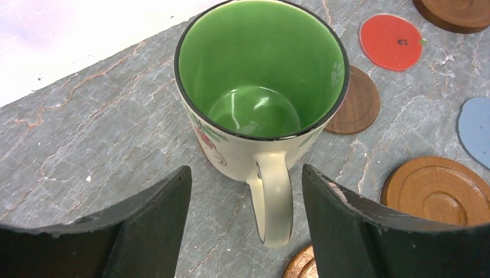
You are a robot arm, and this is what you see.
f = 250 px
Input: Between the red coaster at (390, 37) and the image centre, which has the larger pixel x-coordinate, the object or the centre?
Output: The object
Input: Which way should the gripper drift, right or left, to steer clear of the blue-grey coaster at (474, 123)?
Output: Left
